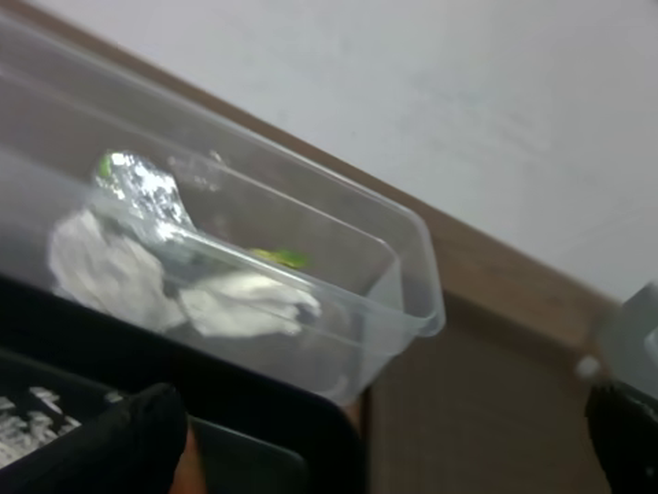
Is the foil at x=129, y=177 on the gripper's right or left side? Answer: Left.
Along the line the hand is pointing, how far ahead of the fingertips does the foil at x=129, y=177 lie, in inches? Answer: Approx. 9 in.
